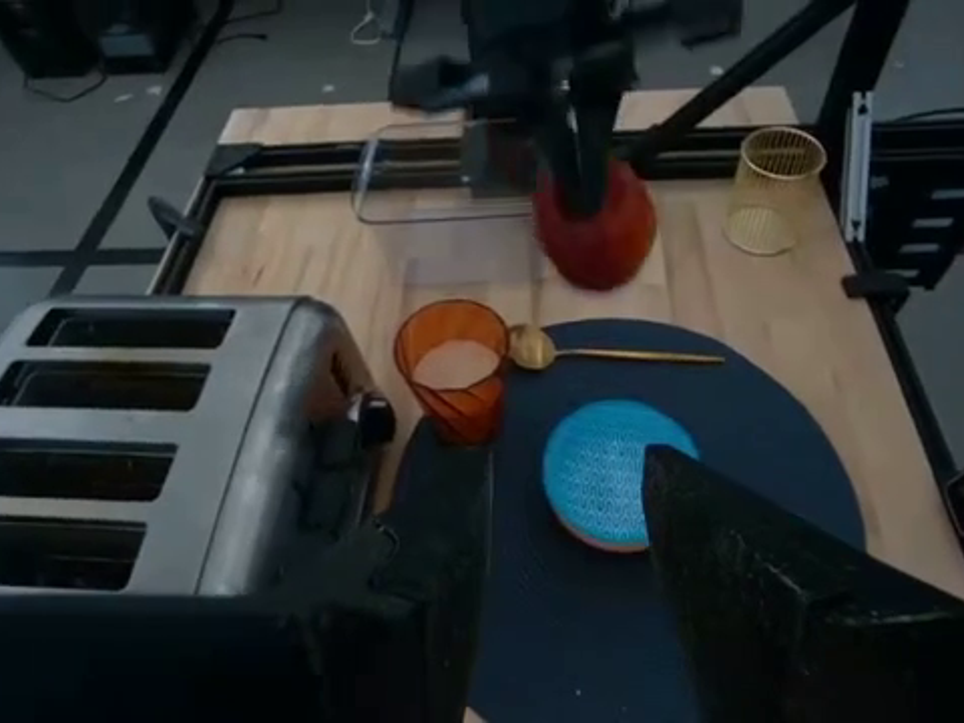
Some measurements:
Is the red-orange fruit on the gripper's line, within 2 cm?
nope

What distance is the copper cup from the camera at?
approximately 53 cm

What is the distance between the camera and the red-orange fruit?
approximately 38 cm

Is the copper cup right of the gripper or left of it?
left

